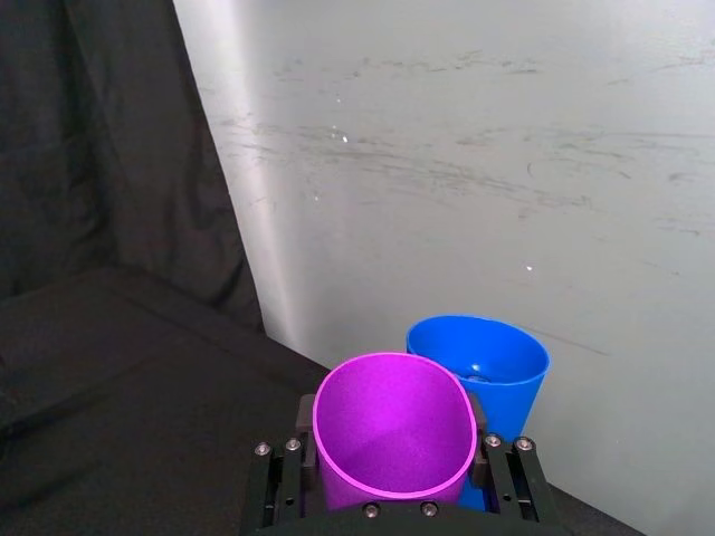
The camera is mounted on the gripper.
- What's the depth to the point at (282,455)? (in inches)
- 5.5 in.
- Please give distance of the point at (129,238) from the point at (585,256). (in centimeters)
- Roughly 73.1 cm.
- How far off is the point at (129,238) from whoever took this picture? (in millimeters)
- Its depth is about 786 mm.
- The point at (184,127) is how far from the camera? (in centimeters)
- It's 76.1 cm away.
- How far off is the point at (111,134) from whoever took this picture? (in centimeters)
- The point at (111,134) sits about 72.4 cm away.
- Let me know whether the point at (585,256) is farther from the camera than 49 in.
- no
